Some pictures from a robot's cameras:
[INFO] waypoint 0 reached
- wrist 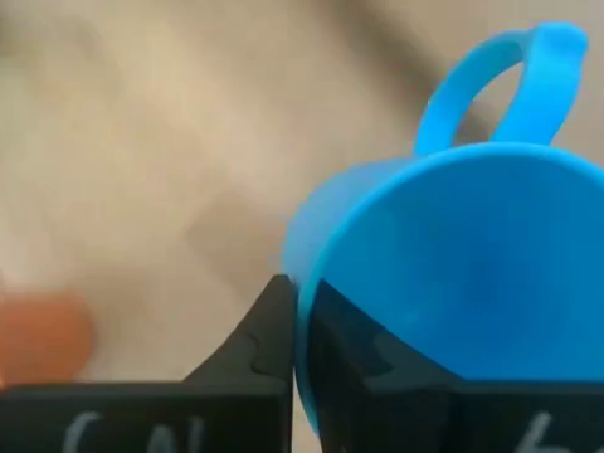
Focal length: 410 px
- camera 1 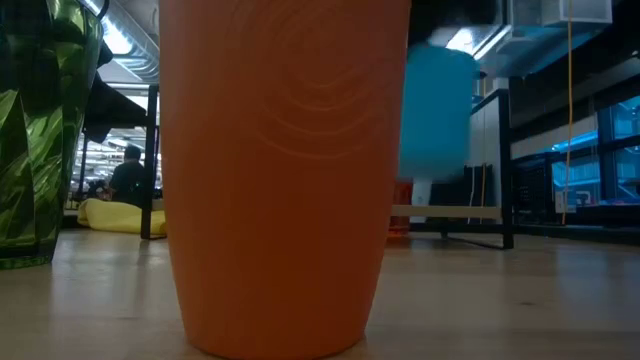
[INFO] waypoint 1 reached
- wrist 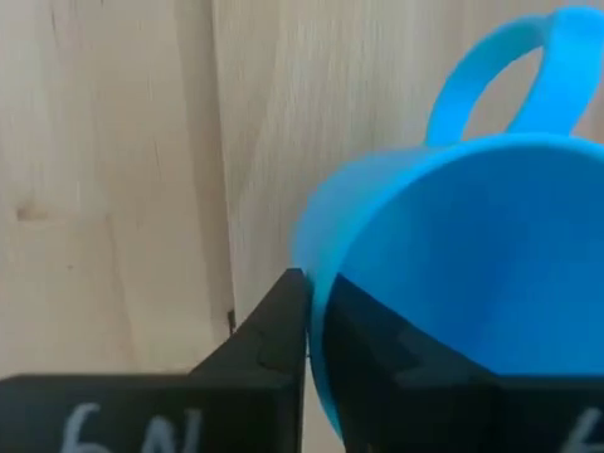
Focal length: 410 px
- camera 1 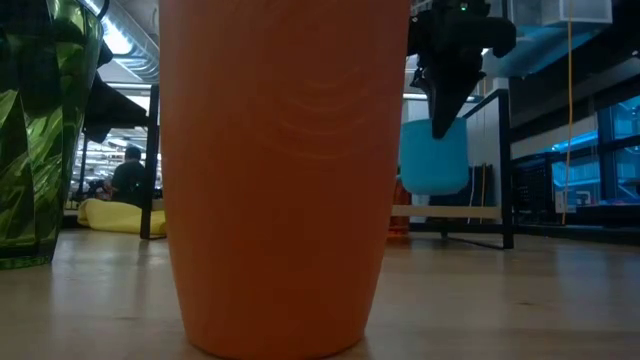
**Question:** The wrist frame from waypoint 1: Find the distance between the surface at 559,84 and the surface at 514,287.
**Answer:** 0.067 meters

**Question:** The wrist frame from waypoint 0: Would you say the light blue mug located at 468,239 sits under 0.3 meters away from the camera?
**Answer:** yep

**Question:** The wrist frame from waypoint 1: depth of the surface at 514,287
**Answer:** 0.142 meters

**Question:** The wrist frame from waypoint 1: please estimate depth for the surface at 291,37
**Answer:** 0.173 meters

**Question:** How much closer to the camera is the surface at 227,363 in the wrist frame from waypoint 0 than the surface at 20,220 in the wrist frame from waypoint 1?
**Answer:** 0.130 meters

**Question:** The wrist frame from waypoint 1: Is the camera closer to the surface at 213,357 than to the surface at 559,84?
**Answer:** yep

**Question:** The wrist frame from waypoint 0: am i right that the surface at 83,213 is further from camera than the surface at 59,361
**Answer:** yep

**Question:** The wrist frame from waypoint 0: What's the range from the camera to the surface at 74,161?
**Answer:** 0.230 meters

